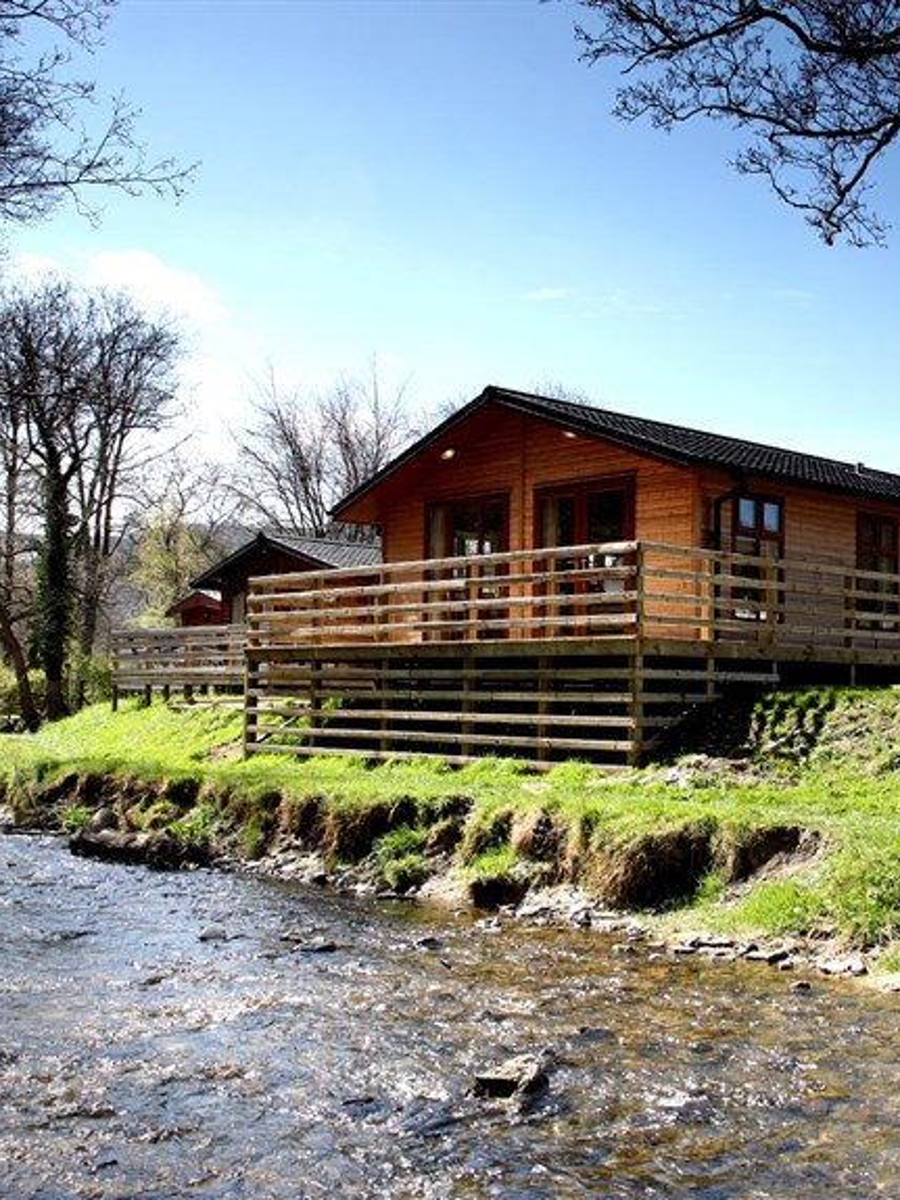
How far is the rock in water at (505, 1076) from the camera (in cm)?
624.6
